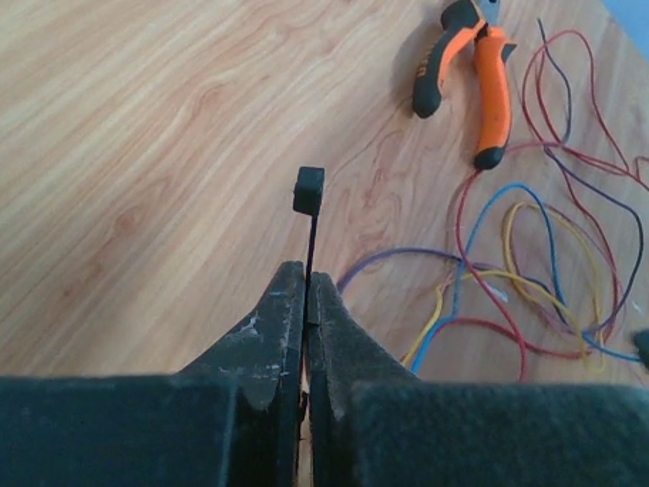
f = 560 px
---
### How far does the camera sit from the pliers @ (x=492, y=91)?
31.3 centimeters

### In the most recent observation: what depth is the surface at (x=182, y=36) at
21.4 centimeters

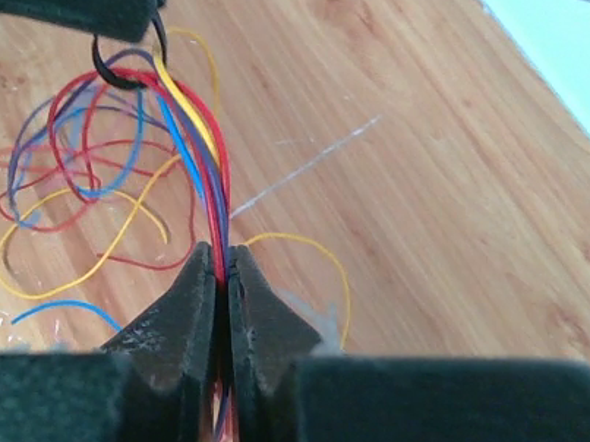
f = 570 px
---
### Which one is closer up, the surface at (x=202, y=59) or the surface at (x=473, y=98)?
the surface at (x=202, y=59)

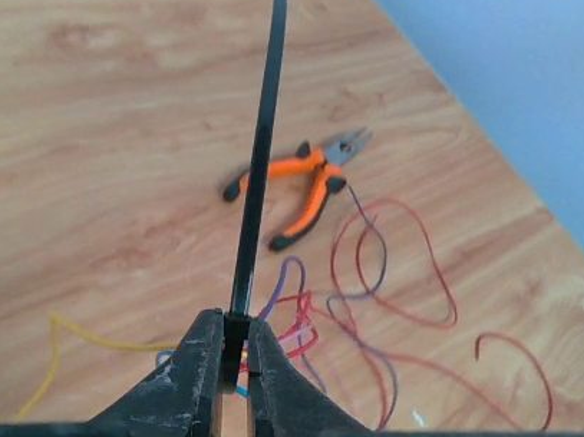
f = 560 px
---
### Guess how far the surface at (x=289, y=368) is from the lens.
10.4 centimeters

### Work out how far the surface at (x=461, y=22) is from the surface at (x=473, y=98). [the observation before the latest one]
8.5 centimeters

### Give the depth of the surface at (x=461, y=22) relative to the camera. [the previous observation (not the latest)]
53.3 centimeters

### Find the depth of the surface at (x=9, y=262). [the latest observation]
30.9 centimeters

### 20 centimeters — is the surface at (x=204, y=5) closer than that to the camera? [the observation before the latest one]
nope

